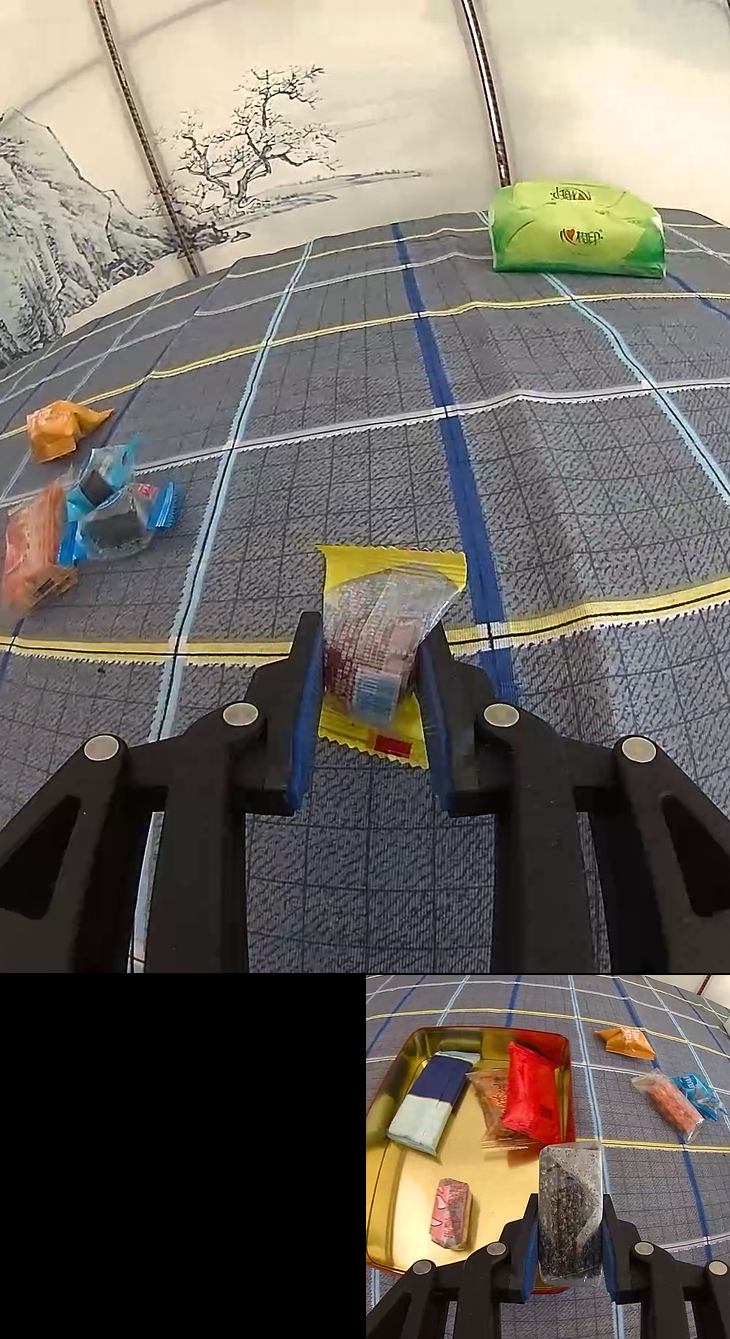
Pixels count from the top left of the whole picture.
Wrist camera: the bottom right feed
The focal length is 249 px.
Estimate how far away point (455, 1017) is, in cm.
31.0
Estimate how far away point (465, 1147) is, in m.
0.218
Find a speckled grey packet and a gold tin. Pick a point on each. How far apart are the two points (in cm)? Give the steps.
Speckled grey packet: pixel (569, 1211), depth ~ 9.7 cm
Gold tin: pixel (371, 1171), depth ~ 16.6 cm
Offset in the image plane ~ 17.6 cm
Depth offset = 16.6 - 9.7 = 6.9 cm
Total distance = sqrt(offset in the image plane**2 + depth offset**2) = sqrt(17.6**2 + 6.9**2) = 18.9 cm
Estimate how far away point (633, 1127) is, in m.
0.266
